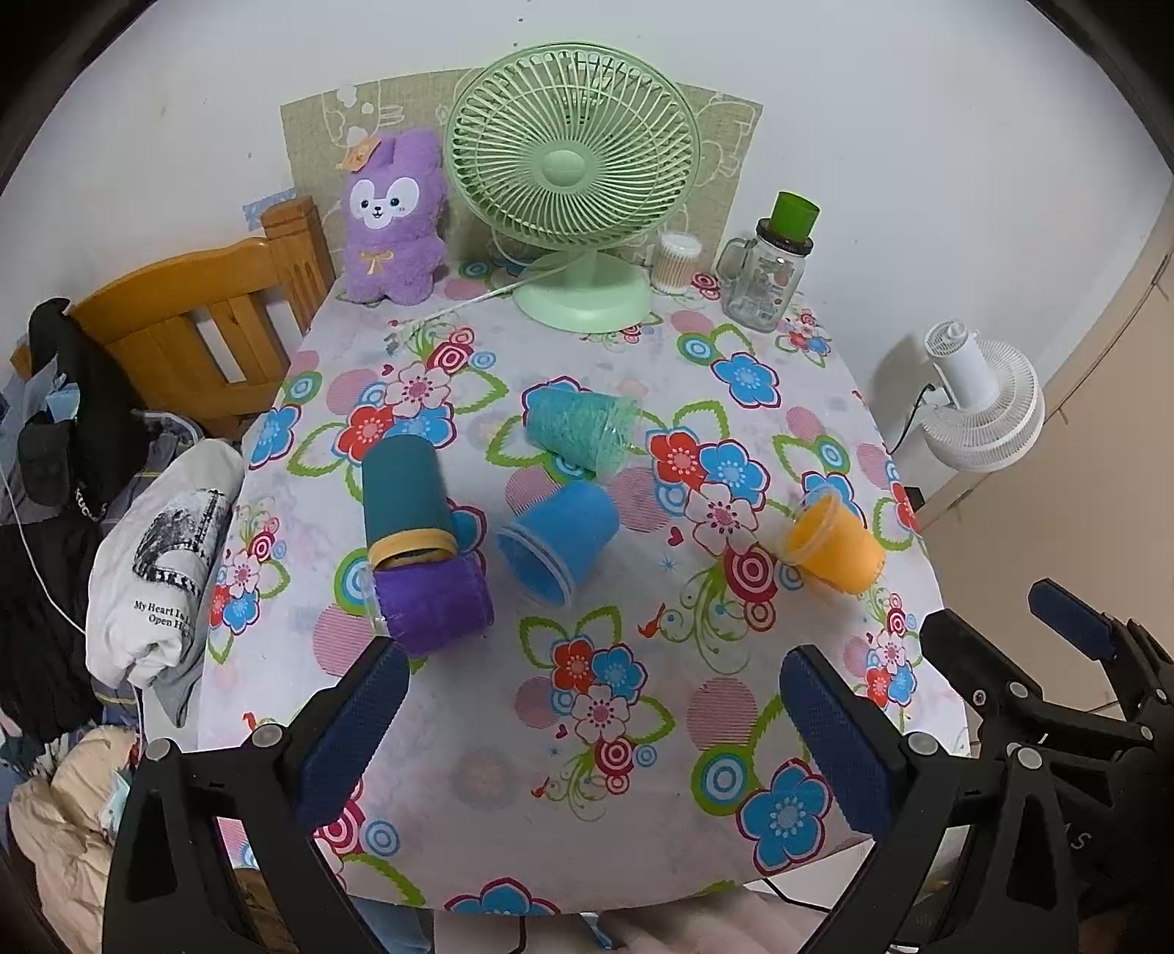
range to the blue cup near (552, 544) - 0.287 m
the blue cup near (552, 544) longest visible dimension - 0.094 m
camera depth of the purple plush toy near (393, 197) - 0.387 m
